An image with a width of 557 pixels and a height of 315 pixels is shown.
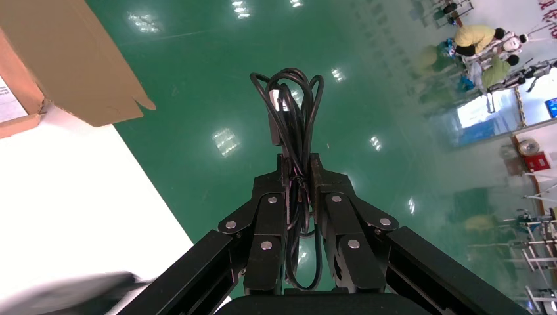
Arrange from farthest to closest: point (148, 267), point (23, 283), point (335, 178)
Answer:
point (148, 267)
point (23, 283)
point (335, 178)

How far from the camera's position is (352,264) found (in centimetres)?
8.2

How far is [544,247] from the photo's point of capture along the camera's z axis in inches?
110.20

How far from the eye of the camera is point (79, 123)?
1.350 ft

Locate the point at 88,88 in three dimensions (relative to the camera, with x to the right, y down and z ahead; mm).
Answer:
(-290, -110, 429)

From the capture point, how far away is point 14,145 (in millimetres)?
357

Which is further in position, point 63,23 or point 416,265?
point 63,23

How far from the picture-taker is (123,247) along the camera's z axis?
40.4 cm

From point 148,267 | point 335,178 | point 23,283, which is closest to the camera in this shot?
point 335,178

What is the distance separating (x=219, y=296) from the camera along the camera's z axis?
0.300 ft

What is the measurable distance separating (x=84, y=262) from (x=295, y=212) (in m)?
0.358

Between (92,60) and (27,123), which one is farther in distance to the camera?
(92,60)

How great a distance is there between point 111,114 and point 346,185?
44.3 centimetres

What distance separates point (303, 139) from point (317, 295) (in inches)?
3.66

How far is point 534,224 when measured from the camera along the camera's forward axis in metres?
2.917

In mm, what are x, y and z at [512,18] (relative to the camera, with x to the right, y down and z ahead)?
(2405, -1477, 2949)

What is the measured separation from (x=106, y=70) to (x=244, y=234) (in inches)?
20.39

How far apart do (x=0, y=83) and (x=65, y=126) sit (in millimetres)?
83

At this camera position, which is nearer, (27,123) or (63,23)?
(27,123)

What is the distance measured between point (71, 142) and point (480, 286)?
1.566 feet

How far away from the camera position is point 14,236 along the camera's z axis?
334 mm

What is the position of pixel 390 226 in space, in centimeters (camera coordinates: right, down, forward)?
(3.9, 2.3, 10.0)

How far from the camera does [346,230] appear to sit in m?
0.096
